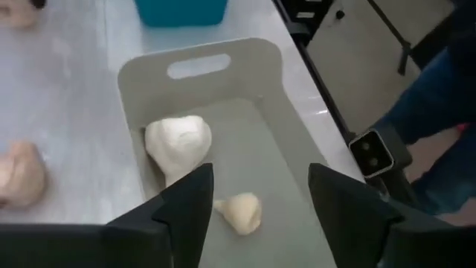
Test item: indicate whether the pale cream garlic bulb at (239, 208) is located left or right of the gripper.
left
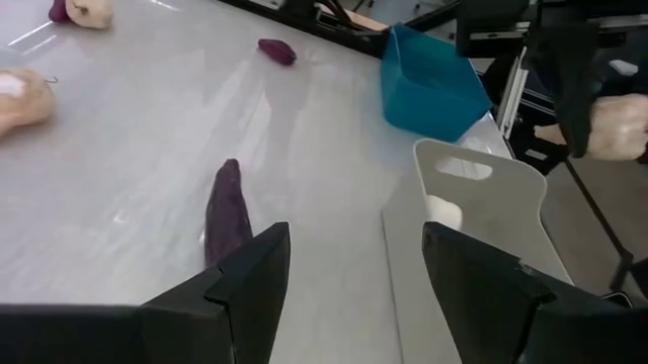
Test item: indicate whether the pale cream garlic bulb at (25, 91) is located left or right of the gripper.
left
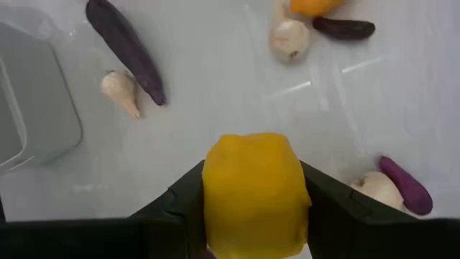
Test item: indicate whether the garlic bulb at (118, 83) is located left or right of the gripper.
left
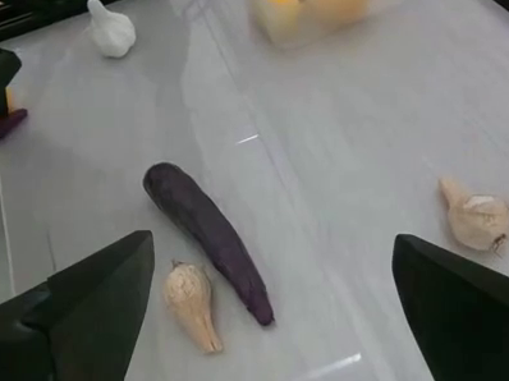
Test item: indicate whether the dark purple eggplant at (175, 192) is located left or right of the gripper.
left
